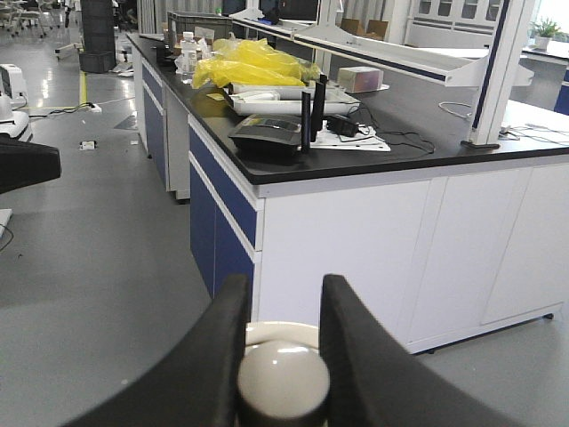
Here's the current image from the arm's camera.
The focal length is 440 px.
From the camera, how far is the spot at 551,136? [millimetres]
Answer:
Approximately 1447 mm.
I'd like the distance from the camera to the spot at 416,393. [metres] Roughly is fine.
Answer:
Approximately 0.07 m.
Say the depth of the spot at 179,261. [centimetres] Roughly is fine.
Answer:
Approximately 197 cm.
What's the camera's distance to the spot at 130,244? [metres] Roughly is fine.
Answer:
Approximately 2.07 m.
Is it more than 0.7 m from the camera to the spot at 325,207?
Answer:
Yes.
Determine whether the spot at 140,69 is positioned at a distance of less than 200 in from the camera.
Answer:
Yes.
